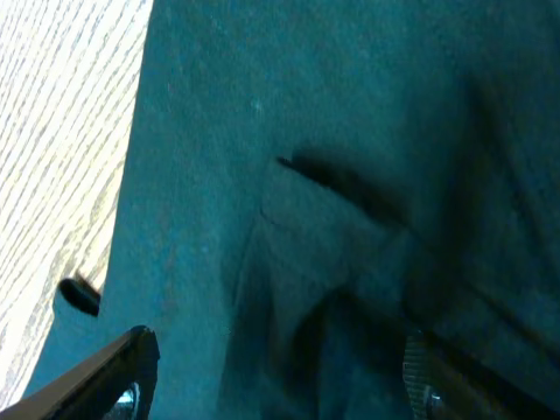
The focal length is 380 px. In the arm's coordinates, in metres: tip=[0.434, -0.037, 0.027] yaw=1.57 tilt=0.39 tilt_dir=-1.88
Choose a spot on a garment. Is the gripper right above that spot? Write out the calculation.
Garment: at (372, 163)
Where the gripper would land: (313, 292)
Gap right in the image ≈ 0.015 m
Gap up in the image ≈ 0.042 m
Image right, in the arm's axes = (cos(yaw), sin(yaw)) = (cos(1.57), sin(1.57)) = (0.001, 1.000)
Image up, in the arm's axes = (-sin(yaw), cos(yaw)) = (-1.000, 0.001)
Move = gap right × image right + gap up × image up = 0.015 × (0.001, 1.000) + 0.042 × (-1.000, 0.001) = (-0.042, 0.015) m
Goal = tip + move = (0.434, -0.037) + (-0.042, 0.015) = (0.392, -0.022) m
Distance to move = √((-0.042)² + 0.015²) = 0.045 m
Lined up (within 0.02 m)? 0.045 ≥ 0.02, so no
